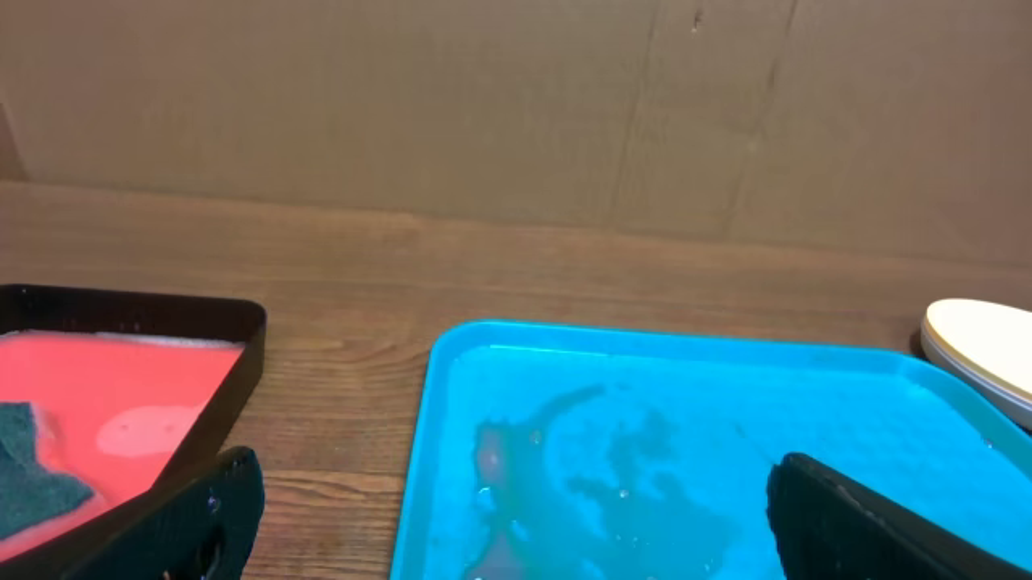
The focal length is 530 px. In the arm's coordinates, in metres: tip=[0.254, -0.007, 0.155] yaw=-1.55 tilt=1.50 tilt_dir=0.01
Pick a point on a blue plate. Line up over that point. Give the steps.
Blue plate: at (603, 435)
Spot straight below the gripper: below the image
Offset right in the image ≈ 0.076 m
Offset up in the image ≈ 0.176 m
Image right, in the arm's axes = (cos(yaw), sin(yaw)) = (cos(-1.55), sin(-1.55)) = (0.021, -1.000)
Image up, in the arm's axes = (-sin(yaw), cos(yaw)) = (1.000, 0.021)
Move = offset right * image right + offset up * image up = 0.076 * (0.021, -1.000) + 0.176 * (1.000, 0.021) = (0.178, -0.072) m
Target = tip + move = (0.254, -0.007) + (0.178, -0.072) = (0.432, -0.079) m
Length of the move = sqrt(0.178^2 + (-0.072)^2) = 0.192 m
Lined up before moving (within 0.02 m)? 0.192 >= 0.02, so no
